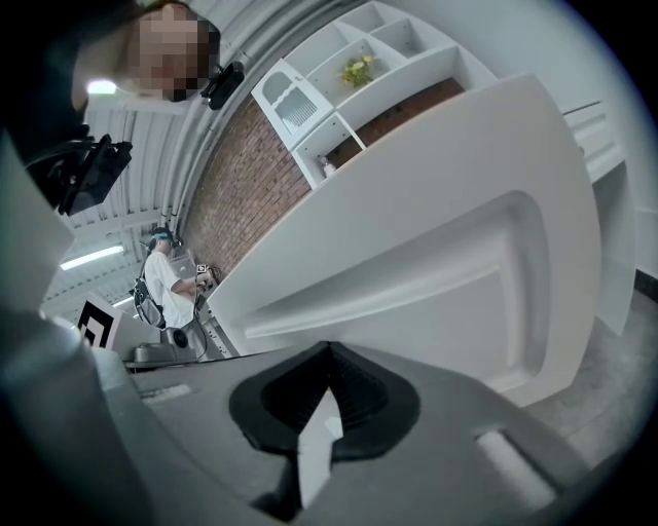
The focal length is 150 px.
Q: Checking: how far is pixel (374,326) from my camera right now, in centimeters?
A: 8.5 centimeters, roughly.
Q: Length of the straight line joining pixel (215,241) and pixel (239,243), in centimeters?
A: About 56.8 centimeters, straight-line.
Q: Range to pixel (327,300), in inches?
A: Its depth is about 3.9 inches.
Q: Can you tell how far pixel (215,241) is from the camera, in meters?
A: 1.764 meters or so.
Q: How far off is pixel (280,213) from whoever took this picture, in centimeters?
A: Somewhere near 119.2 centimeters.
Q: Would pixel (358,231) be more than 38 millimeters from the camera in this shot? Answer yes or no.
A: Yes.
